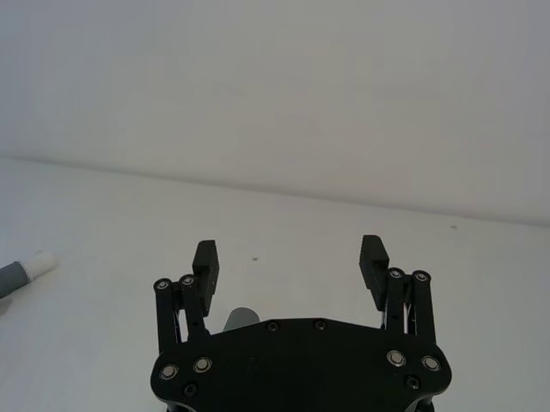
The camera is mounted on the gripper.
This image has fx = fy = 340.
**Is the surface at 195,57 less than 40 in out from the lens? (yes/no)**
Yes.

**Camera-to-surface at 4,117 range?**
21.8 in.

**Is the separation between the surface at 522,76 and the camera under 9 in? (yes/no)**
No.

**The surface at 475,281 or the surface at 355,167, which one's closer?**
The surface at 475,281.

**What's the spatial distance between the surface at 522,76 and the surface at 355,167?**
7.7 in.

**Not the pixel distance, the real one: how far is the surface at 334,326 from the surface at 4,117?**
26.3 in.

